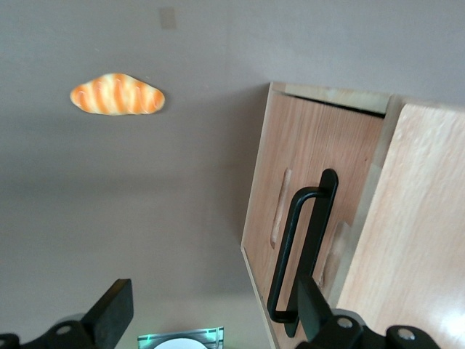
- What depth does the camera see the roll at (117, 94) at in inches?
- ~16.6 inches.
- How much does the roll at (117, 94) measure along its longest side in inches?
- ~5.4 inches.
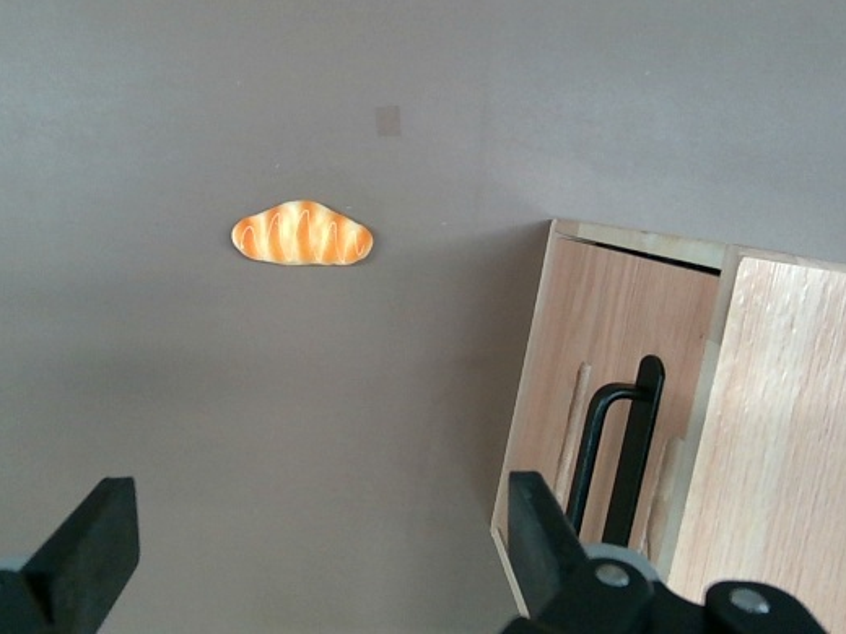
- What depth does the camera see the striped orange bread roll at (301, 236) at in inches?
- ~23.7 inches.
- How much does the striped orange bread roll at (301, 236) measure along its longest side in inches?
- ~5.3 inches.
